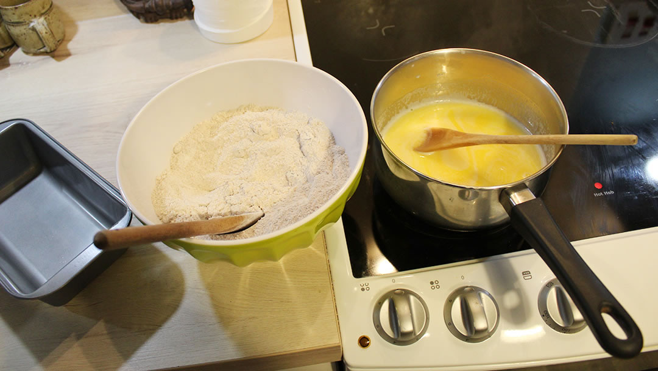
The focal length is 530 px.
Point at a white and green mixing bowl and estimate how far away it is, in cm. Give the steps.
Location: (233, 95)
Endpoints: (116, 166), (365, 118)
Apparent span = √((365 − 116)² + (166 − 118)²) = 254 px
Real span ≈ 24.2 cm
Depth = focal length × real span / apparent span = 530 × 24.2 / 254 = 50.5 cm
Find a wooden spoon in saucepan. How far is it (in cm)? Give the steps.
Location: (475, 140)
Endpoints: (416, 147), (636, 140)
Apparent span = √((636 − 416)² + (147 − 140)²) = 220 px
Real span ≈ 20.9 cm
Depth = focal length × real span / apparent span = 530 × 20.9 / 220 = 50.4 cm
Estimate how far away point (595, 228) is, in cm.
49.4
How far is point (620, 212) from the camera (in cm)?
50.3
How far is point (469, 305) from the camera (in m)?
0.445
